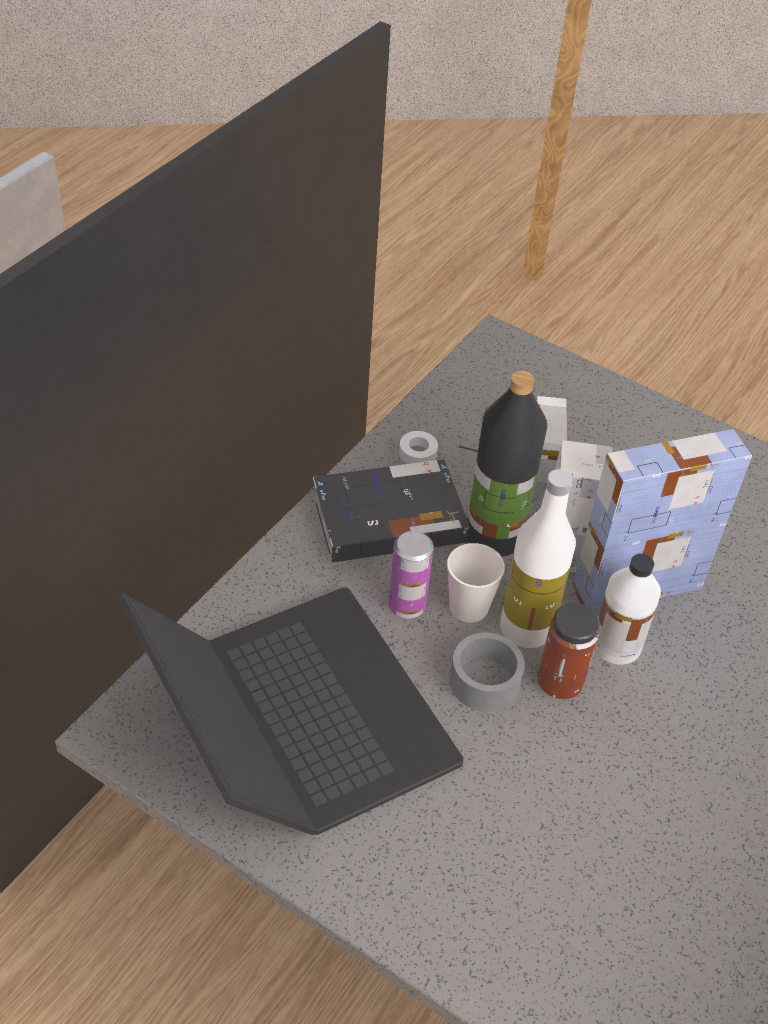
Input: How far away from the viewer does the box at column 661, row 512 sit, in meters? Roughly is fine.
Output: About 1.7 m
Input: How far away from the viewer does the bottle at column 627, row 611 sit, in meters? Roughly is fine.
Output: About 1.7 m
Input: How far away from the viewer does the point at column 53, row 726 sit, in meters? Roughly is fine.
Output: About 2.1 m
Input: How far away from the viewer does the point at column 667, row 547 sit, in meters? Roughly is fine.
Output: About 1.8 m
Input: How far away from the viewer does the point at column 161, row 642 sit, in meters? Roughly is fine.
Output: About 1.6 m
